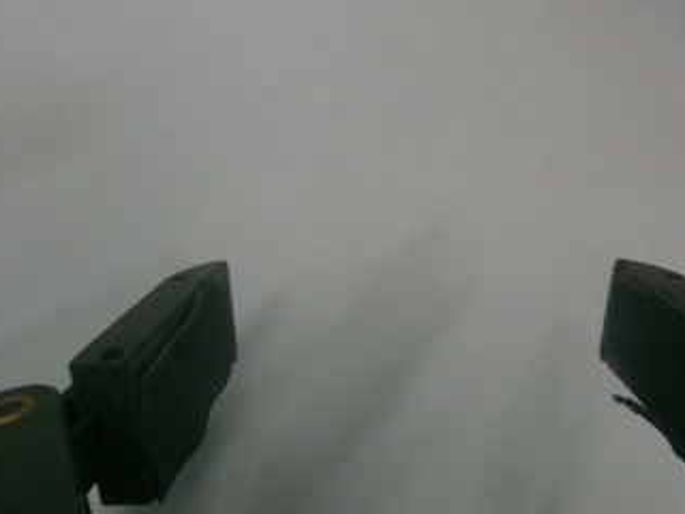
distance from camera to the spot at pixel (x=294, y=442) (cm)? 11.6 cm
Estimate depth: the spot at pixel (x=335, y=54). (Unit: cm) 17.3 cm
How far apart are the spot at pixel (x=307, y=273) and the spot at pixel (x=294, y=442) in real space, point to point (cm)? 4.6 cm
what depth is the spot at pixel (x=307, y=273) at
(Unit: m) 0.135 m
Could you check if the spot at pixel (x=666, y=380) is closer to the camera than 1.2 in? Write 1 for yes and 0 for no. 0
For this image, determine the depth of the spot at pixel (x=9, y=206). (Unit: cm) 12.4 cm
